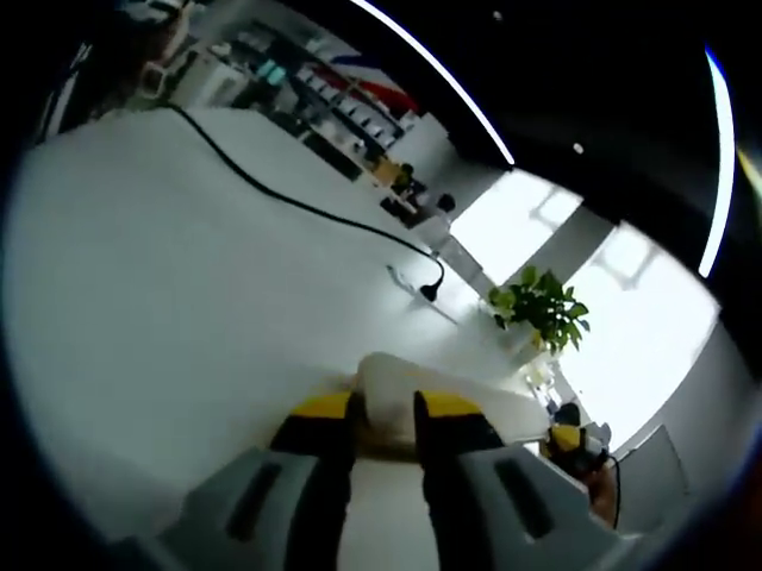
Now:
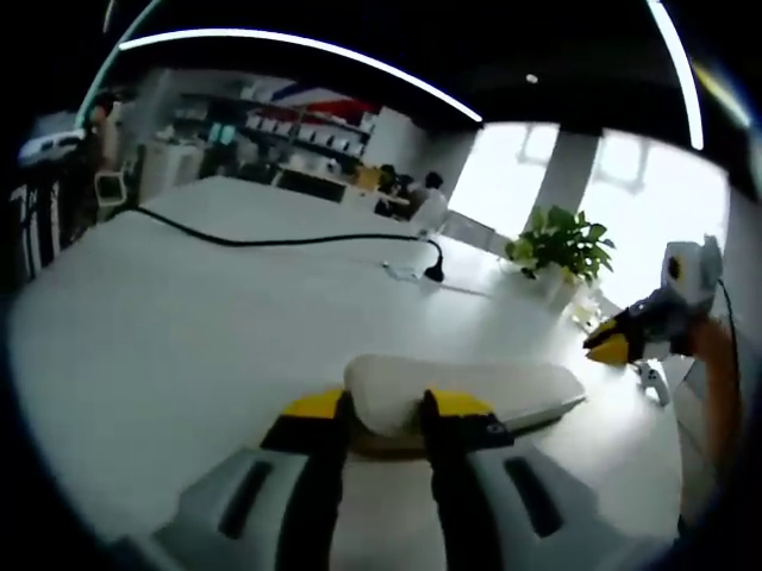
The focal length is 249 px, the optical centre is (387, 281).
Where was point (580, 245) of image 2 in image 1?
[558, 316]
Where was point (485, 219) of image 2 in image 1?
[476, 254]
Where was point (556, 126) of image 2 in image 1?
[579, 199]
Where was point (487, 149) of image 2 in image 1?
[506, 192]
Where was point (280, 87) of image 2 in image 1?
[344, 53]
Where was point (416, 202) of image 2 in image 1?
[422, 214]
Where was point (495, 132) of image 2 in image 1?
[520, 180]
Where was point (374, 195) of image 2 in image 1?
[385, 190]
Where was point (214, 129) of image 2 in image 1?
[267, 65]
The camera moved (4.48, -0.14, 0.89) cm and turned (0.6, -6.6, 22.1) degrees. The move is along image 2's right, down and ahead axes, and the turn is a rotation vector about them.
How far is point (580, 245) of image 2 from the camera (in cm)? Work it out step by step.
Match in image 1: (558, 316)
Lens distortion: too large to triangulate
Estimated depth ≈ 69.0 cm
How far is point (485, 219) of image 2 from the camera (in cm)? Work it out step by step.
Match in image 1: (476, 254)
Lens distortion: small
Without the rotation = (476, 254) rotated by (-0.6, 6.6, -22.1) degrees = (492, 217)
Disparity in x = 492 − 485 = 7 px, too small to triangulate
Estimated depth ≈ 338.5 cm
